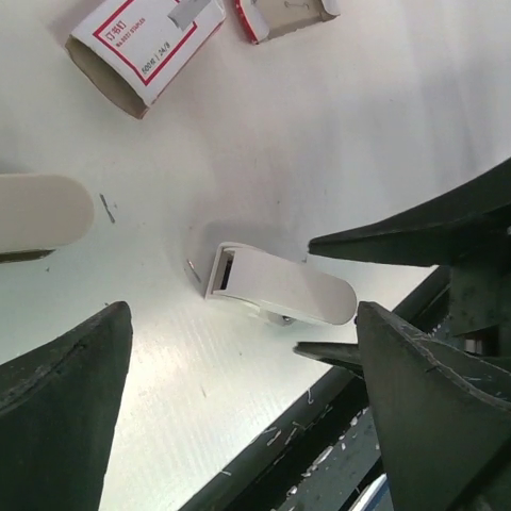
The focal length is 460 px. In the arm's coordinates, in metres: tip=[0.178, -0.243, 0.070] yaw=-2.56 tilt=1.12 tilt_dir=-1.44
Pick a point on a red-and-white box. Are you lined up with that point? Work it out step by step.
Red-and-white box: pixel (138, 37)
Where the gripper would land if it went straight down: (145, 307)
Gap right in the picture ~ -0.015 m
Gap up in the picture ~ 0.106 m
Picture right, in the arm's axes = (cos(yaw), sin(yaw)) = (cos(-2.56), sin(-2.56)) = (-0.836, -0.549)
Picture up, in the arm's axes = (-sin(yaw), cos(yaw)) = (0.549, -0.836)
Move = gap right * picture right + gap up * picture up = -0.015 * (-0.836, -0.549) + 0.106 * (0.549, -0.836) = (0.071, -0.080) m
New position = tip + move = (0.178, -0.243) + (0.071, -0.080) = (0.249, -0.323) m
Distance to move = sqrt(0.071**2 + (-0.080)**2) = 0.107 m
Lined up (within 0.02 m)? 0.107 >= 0.02, so no
